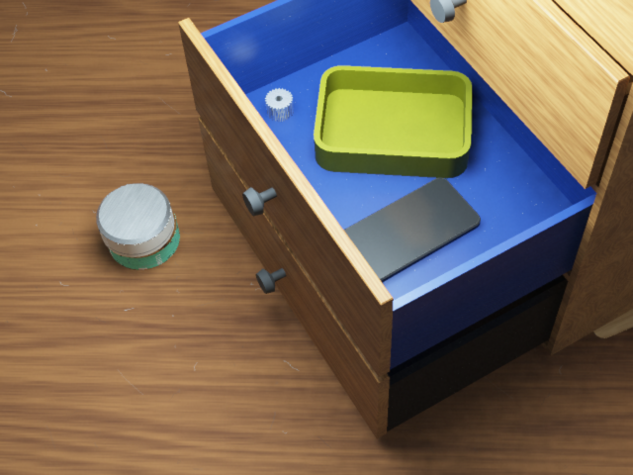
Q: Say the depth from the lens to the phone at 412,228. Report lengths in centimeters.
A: Approximately 101.0 centimetres.
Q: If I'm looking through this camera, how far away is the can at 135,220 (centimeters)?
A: The camera is 114.4 centimetres from the can at 135,220.
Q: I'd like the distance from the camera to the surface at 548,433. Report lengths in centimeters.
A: 105.9 centimetres, roughly.
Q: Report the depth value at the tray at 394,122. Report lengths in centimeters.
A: Somewhere near 109.4 centimetres.
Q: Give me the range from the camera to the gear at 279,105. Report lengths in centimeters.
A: 108.9 centimetres from the camera.
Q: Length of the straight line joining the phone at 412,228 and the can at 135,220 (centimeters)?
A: Straight line: 32.8 centimetres.
